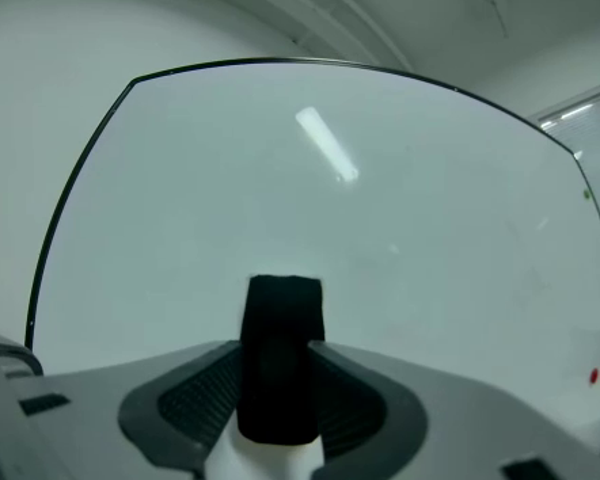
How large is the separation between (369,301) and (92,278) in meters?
0.267

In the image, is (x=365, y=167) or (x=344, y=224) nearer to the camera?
(x=344, y=224)

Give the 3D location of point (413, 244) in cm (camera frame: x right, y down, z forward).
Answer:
(10.6, 0.5, 18.2)

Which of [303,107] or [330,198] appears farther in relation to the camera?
[303,107]

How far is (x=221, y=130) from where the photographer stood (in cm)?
21.3

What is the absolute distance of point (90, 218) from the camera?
166 mm

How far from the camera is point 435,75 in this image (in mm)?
1431

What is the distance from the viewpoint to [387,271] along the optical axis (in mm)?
172

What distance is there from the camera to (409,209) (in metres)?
0.194

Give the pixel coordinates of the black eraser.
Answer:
[278, 355]

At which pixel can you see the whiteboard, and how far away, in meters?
(383, 243), 0.180 meters

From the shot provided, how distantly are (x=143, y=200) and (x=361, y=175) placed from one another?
0.759 ft

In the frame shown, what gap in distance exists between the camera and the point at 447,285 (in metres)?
0.172

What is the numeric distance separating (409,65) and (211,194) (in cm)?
234.7

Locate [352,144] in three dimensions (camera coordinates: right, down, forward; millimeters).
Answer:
(60, -107, 217)

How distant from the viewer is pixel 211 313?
5.89 inches

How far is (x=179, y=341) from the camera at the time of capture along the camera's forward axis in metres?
0.140

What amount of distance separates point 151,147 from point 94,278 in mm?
169

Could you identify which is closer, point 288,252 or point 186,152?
point 288,252
